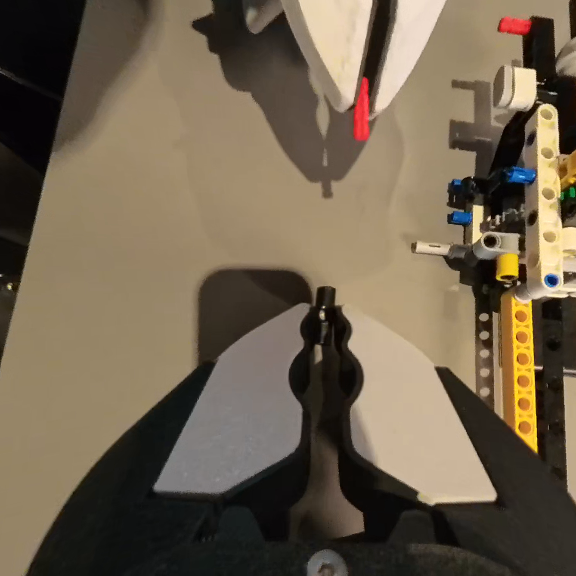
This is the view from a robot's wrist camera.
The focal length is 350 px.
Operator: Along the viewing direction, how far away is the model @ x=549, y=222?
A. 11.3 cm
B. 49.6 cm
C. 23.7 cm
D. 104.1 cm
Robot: A
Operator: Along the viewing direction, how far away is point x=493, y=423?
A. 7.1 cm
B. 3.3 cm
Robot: A
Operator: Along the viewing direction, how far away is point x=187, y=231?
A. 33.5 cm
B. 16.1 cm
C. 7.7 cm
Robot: B
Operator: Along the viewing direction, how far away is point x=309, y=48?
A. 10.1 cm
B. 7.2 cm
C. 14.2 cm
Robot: A
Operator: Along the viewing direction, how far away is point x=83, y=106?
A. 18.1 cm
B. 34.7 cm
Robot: A
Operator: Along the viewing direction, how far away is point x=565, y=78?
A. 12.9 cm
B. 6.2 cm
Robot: A
